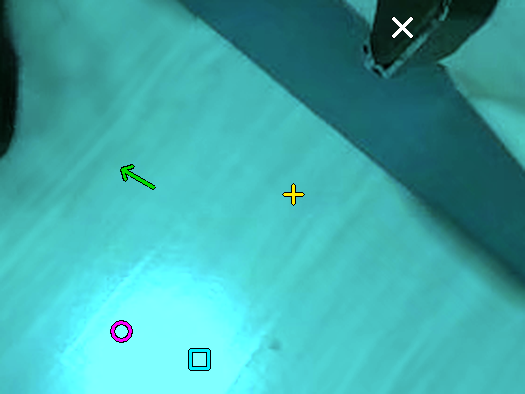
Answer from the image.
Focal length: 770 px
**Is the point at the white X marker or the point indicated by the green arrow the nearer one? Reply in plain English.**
I'd say the point at the white X marker.

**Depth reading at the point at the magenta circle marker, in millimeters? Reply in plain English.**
It's roughly 631 mm from the lens.

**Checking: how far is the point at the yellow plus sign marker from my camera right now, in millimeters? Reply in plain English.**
I'd say 658 mm.

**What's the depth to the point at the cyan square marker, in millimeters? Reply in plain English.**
Its depth is about 641 mm.

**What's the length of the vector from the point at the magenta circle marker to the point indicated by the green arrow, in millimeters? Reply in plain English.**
Roughly 133 mm.

